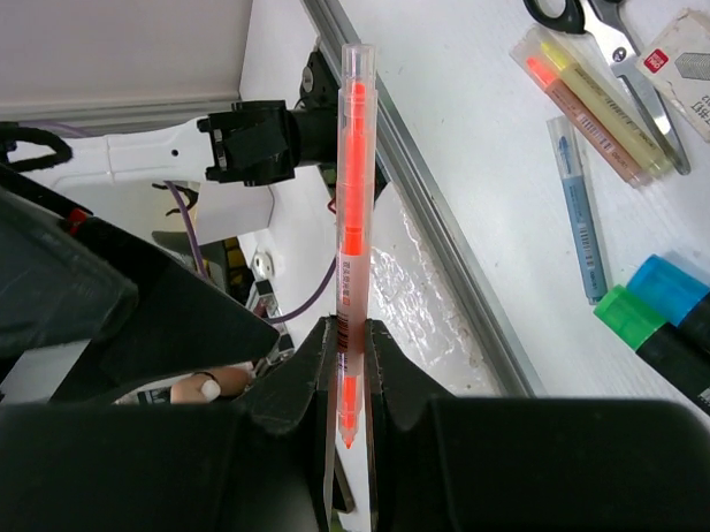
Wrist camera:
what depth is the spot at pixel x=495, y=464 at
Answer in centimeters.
I'd estimate 3.1 centimeters.
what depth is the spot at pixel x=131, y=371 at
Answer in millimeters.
Approximately 195 millimeters.
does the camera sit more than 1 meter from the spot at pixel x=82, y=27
No.
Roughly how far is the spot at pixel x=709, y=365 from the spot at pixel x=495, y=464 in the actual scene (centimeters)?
Close to 26.6 centimeters.
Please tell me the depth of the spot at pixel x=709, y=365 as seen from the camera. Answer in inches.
It's 9.1 inches away.
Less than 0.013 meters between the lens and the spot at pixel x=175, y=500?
No.
